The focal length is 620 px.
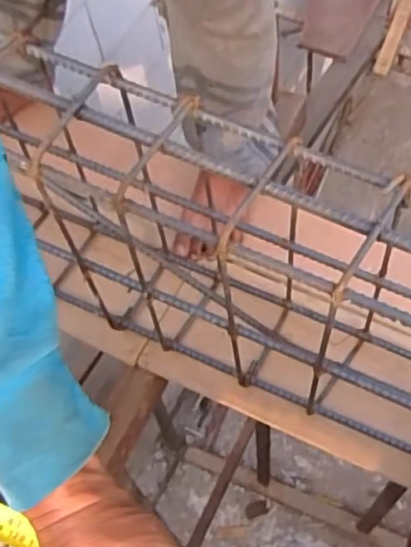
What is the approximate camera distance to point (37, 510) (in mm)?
290

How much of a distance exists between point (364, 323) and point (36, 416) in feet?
2.031

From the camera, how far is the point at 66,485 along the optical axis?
288 mm

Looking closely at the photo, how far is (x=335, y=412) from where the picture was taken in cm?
80.0

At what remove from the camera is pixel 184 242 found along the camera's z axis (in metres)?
0.953

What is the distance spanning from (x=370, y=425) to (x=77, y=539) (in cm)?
58.4

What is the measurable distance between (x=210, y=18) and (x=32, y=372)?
426 mm

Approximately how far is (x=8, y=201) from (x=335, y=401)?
59.3cm

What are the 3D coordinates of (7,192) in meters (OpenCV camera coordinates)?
(-0.093, -0.037, 0.318)

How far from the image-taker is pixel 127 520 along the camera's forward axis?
0.289m

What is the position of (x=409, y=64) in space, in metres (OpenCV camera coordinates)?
(0.864, -0.868, 2.638)

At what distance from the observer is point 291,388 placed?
0.821 metres

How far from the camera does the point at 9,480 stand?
11.42 inches

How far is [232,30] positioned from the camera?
63.0 cm

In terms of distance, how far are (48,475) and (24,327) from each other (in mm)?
69

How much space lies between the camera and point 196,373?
0.853m

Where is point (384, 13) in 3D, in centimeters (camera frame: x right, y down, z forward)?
(74.5, -105.4, 261.5)
